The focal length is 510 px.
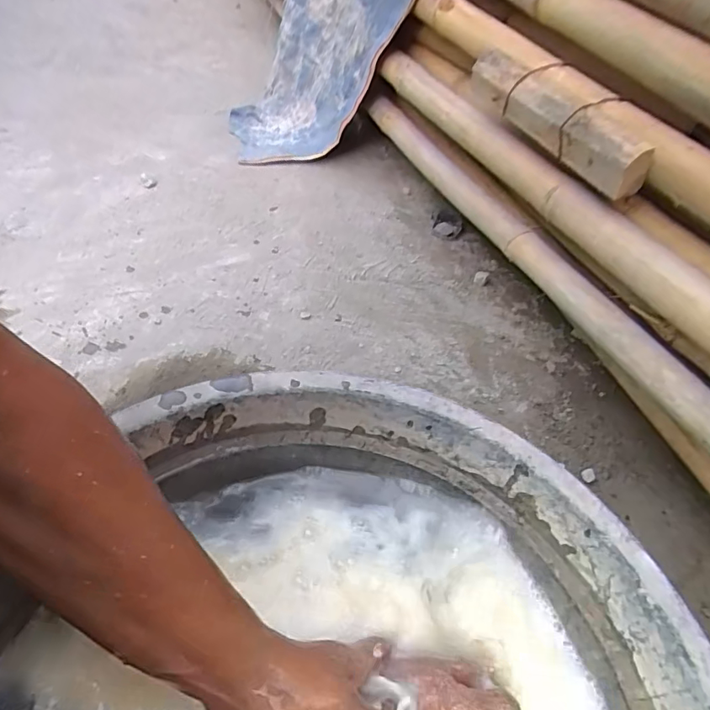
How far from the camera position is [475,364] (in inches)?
31.34

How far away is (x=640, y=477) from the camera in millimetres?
725

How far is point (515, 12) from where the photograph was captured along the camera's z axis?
755 mm

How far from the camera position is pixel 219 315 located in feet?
2.74

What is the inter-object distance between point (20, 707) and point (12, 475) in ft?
0.71

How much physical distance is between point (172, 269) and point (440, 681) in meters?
0.76

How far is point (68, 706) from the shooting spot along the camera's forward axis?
36.5 cm

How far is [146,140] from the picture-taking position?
1.21 m

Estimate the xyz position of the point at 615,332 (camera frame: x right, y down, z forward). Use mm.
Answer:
(309, -26, 611)

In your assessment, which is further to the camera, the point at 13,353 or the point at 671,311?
the point at 671,311

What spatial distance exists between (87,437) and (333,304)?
61.7cm

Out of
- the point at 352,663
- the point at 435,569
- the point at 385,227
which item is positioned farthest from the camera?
the point at 385,227

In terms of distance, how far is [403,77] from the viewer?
0.95 m

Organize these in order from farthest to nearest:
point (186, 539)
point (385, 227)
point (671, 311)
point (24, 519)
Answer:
point (385, 227) → point (671, 311) → point (186, 539) → point (24, 519)

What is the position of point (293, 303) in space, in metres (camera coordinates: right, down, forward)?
(-0.103, -0.086, 0.853)

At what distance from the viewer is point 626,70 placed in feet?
1.92

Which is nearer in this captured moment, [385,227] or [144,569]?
[144,569]

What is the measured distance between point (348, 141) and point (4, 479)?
1.13 m

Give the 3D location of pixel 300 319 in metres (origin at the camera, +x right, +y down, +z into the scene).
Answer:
(-0.088, -0.058, 0.830)

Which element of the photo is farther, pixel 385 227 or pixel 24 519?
pixel 385 227

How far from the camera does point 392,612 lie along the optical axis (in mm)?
412

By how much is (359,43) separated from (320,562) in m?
0.99

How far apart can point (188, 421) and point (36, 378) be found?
177 mm
